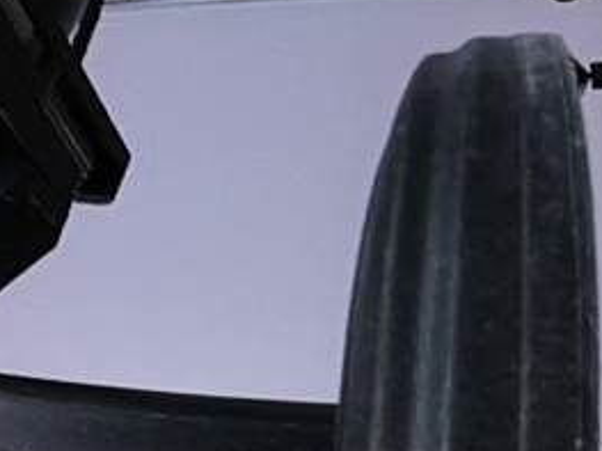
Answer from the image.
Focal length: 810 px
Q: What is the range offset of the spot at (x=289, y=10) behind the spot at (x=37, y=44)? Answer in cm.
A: 84.5 cm
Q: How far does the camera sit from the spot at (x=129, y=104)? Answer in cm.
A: 95.0 cm
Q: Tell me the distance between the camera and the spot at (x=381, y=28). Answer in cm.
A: 95.9 cm
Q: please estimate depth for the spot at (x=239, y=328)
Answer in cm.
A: 79.2 cm
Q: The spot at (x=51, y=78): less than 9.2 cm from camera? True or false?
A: false
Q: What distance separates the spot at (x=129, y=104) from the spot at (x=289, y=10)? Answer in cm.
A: 23.2 cm
